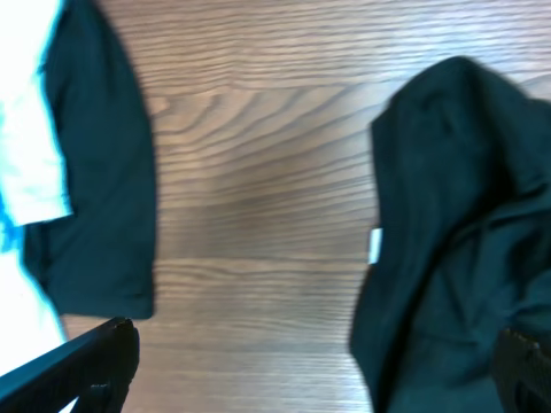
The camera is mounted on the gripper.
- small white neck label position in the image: (374, 243)
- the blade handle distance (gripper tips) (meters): Not in frame.
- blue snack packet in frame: No.
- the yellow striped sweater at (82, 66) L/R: Not in view.
